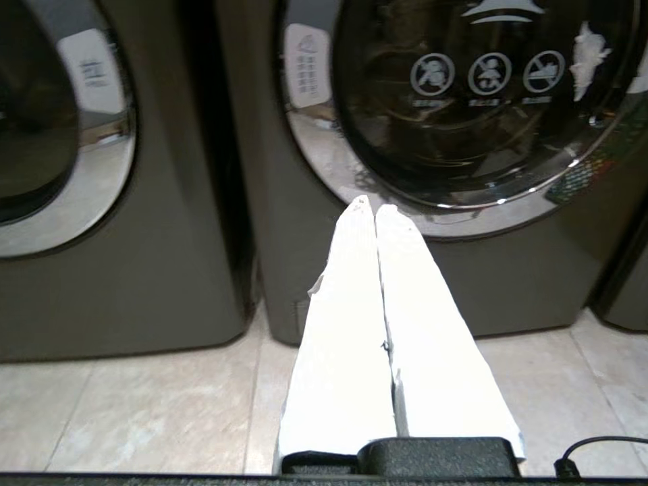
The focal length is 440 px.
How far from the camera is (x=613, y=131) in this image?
626 millimetres

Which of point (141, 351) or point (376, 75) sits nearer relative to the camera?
point (376, 75)

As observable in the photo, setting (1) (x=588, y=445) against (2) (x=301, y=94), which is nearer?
(2) (x=301, y=94)

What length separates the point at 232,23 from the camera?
51.8 cm

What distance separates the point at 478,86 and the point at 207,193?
0.42m

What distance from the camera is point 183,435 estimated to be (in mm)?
773

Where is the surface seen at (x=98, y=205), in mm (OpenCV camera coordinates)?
(-336, -55, 657)

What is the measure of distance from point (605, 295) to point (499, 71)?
0.61 m

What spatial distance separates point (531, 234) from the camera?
73.7 centimetres

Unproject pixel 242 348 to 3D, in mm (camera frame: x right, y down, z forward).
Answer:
(-170, 221, 916)

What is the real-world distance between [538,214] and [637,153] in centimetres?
16.6

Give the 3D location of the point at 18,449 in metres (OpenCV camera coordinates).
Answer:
(-0.533, 0.362, 0.765)

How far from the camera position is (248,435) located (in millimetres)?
770

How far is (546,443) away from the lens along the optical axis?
0.74 m

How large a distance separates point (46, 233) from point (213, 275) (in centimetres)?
26.4

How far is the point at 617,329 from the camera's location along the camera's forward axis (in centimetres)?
92.6

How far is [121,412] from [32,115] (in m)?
0.54

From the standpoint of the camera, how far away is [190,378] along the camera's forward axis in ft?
2.84

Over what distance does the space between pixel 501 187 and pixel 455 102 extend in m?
0.17

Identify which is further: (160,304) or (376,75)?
(160,304)

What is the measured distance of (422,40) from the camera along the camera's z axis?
0.53 meters
